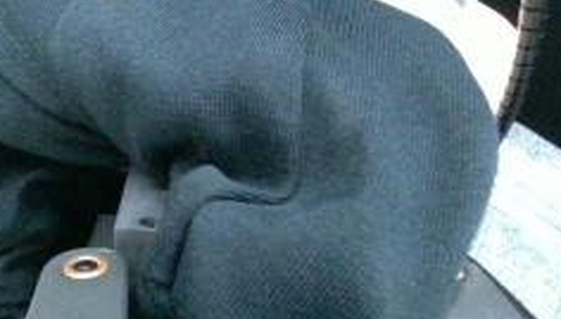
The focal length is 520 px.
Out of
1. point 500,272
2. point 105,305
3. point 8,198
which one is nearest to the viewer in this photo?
point 105,305

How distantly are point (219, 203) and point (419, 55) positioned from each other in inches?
1.37

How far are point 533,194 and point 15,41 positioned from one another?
4.751ft

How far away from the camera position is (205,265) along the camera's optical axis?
6.9 cm

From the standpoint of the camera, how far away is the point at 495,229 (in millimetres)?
1257

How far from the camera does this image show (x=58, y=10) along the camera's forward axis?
0.092 metres

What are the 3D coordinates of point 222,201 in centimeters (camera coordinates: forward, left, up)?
(7.4, 0.9, -0.6)

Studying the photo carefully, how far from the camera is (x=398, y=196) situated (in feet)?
0.228

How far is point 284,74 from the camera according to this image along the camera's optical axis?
2.97 inches

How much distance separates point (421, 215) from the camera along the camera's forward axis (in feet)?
0.231

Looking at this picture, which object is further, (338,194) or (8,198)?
(8,198)

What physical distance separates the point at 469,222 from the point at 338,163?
0.019 metres

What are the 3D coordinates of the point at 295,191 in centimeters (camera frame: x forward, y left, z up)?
(7.4, -0.2, -0.5)

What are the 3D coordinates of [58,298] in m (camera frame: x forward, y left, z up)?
(0.066, 0.031, -0.019)

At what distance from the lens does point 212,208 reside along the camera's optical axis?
0.073 meters

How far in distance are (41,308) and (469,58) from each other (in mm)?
352

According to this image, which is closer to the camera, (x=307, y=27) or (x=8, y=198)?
(x=307, y=27)

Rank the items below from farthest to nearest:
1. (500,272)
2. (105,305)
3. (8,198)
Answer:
(500,272)
(8,198)
(105,305)

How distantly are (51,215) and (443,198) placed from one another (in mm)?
83

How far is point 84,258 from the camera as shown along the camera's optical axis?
0.076 meters

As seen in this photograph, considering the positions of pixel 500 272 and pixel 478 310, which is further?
pixel 500 272

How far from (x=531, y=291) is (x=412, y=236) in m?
1.261

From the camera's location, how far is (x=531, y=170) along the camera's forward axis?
1.423m
